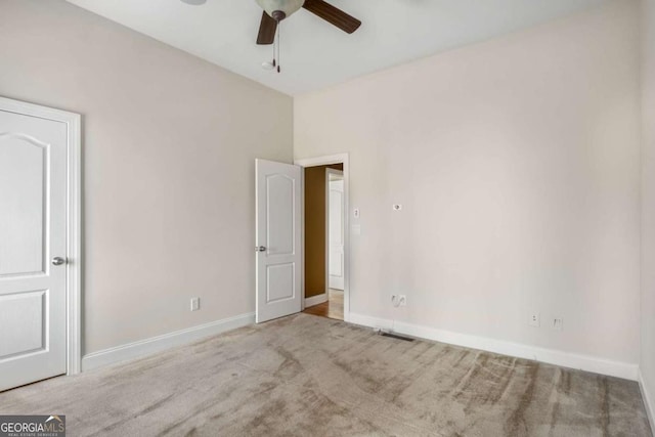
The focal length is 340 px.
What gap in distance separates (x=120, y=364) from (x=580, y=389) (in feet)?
12.6

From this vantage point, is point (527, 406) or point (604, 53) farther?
point (604, 53)

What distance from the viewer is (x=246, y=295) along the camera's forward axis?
4.30 m

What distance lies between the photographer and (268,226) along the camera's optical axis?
4426 millimetres

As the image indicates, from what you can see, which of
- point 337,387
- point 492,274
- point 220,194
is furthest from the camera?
point 220,194

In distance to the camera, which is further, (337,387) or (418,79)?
(418,79)

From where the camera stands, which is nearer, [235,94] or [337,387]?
[337,387]

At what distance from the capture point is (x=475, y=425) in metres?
2.15

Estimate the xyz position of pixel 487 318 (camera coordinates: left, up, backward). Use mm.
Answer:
(-1602, -1003, -3395)

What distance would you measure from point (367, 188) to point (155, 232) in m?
2.45

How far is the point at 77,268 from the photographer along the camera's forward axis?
2.87 m

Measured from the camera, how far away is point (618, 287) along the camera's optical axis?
9.11 ft

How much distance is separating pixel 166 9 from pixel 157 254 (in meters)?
2.25

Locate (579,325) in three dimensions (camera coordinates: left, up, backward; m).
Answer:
(-2.18, -0.93, -2.93)

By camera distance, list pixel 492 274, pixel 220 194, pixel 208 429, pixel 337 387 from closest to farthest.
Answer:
pixel 208 429 < pixel 337 387 < pixel 492 274 < pixel 220 194

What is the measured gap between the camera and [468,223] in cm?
350

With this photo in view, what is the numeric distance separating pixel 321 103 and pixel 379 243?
2.09 metres

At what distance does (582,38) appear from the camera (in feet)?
9.61

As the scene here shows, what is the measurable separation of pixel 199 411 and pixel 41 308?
159 centimetres

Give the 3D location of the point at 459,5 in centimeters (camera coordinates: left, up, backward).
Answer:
(-111, 180, -287)

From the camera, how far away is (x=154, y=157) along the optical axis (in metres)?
3.42

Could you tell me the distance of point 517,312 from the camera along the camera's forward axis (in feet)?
10.6

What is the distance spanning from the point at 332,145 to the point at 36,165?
10.1ft
